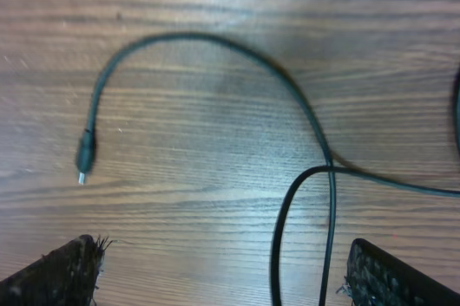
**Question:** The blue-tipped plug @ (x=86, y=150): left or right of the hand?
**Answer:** Left.

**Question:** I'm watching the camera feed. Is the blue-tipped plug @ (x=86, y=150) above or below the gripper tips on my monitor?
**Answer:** Above.

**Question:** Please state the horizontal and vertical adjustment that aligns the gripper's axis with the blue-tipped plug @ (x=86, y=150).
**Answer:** Left by 11.2 cm, then down by 2.2 cm.

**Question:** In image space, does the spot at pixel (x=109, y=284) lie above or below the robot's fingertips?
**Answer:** Below.

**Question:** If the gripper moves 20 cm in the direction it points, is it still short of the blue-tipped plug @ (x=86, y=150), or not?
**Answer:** No.

